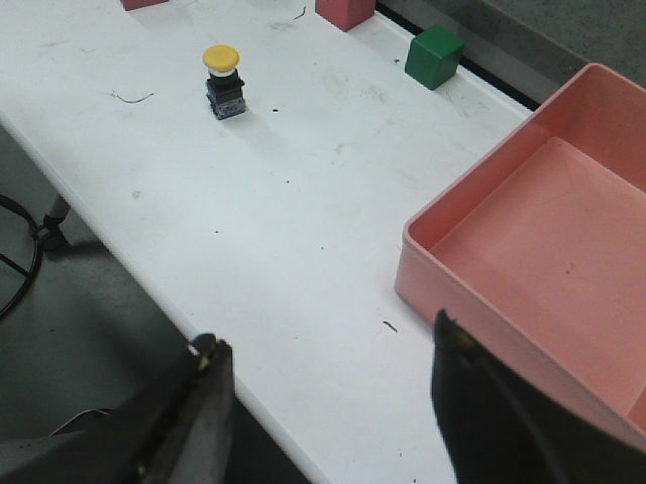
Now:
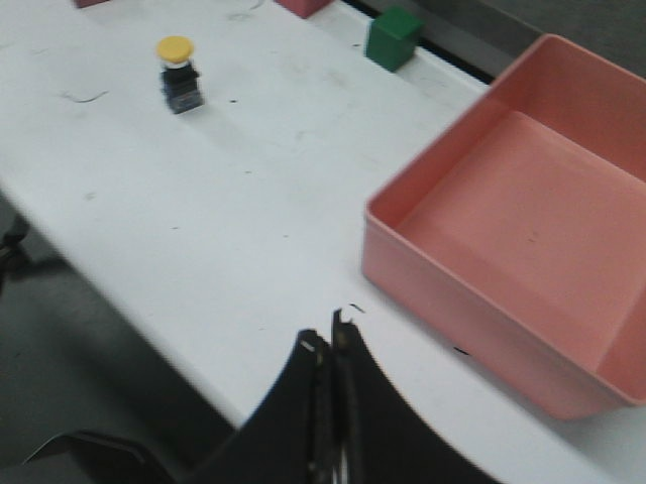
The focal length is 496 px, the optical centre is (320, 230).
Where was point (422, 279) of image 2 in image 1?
[453, 304]
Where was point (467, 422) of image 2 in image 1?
hidden
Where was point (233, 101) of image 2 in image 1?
[275, 110]
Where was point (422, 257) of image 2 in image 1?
[456, 283]
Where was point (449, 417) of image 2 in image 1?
hidden
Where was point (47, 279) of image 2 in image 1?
[81, 263]
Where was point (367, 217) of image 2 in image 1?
[406, 239]
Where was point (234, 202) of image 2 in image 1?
[273, 211]
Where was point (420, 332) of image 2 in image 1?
hidden
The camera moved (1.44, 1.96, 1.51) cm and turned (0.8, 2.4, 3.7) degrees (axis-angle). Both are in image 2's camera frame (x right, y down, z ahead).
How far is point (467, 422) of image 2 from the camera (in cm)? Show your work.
Match in image 1: hidden, so can't triangulate
Depth by eye: about 39.8 cm
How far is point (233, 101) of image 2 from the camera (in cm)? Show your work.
Match in image 1: (275, 110)
Lens distortion: small
Without the rotation = (275, 110) rotated by (-0.8, -2.4, -3.7) degrees = (247, 121)
Parallax in y = 121 - 101 = 20 px
Pixels from centre = 121 - 230 = -109 px
Depth = (focal length * move down - pixels from centre * move ahead) / parallax = (496 * 1.96 - (-109) * 1.51) / 20 = (972.16 - (-164.59)) / 20 = 1136.75 / 20 = 56.8 cm
